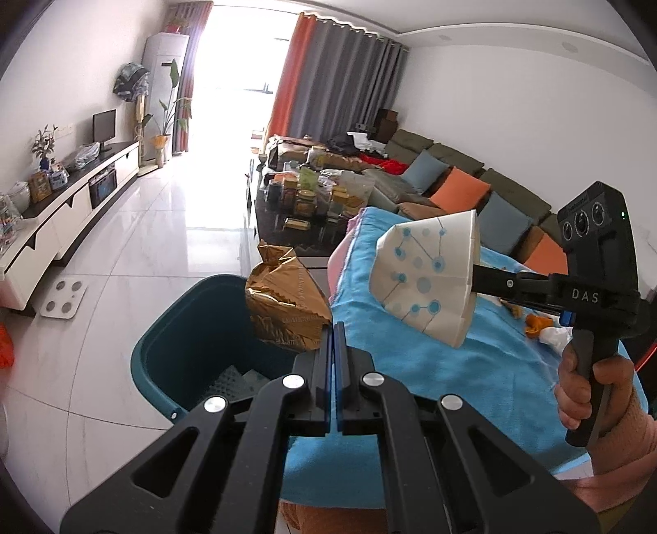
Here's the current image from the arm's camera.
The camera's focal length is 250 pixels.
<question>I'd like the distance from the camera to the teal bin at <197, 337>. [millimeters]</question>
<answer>271 mm.</answer>
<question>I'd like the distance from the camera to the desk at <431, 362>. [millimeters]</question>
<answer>199 mm.</answer>
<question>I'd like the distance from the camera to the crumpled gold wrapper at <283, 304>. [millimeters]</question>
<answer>121 mm.</answer>
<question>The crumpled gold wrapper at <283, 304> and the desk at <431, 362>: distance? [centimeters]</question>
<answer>It comes to 15.1 cm.</answer>
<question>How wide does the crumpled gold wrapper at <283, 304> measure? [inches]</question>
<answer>About 1.8 in, judging by the image.</answer>
